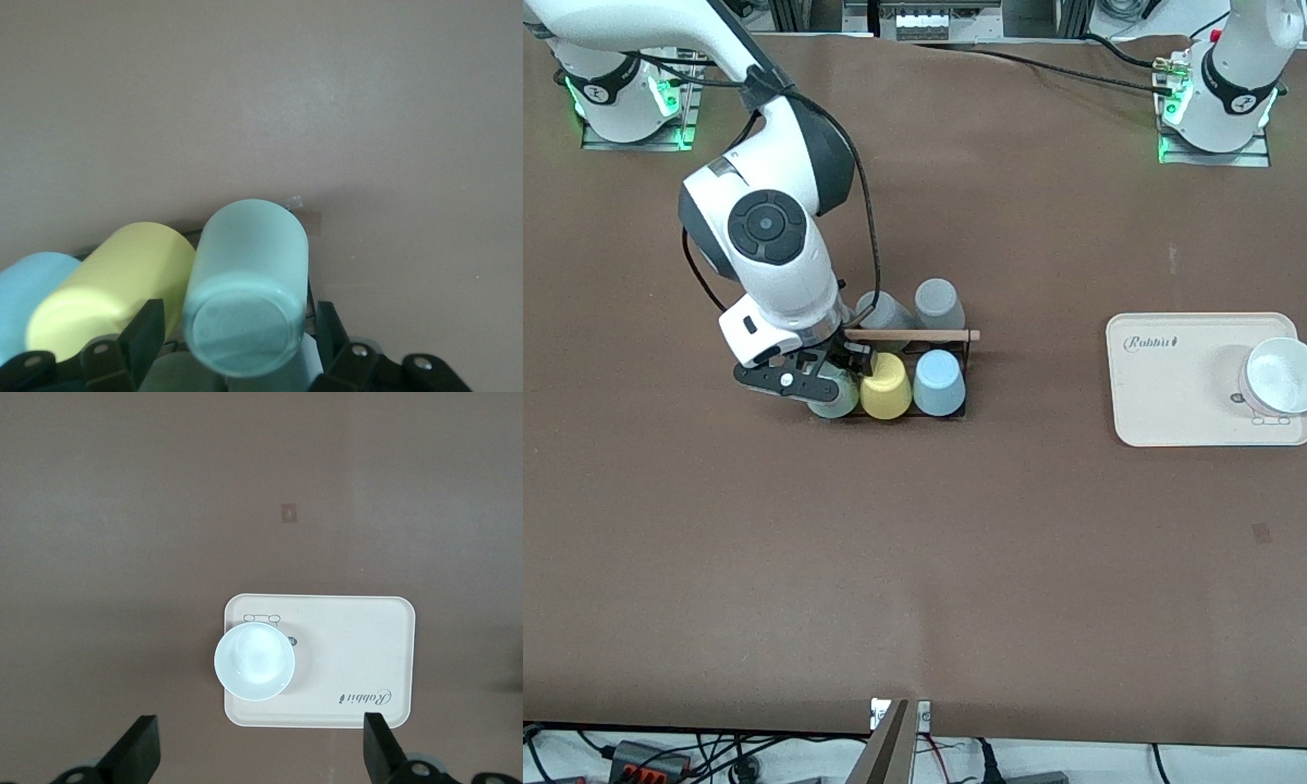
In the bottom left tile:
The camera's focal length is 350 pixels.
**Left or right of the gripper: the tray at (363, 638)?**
right

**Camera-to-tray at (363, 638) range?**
563mm

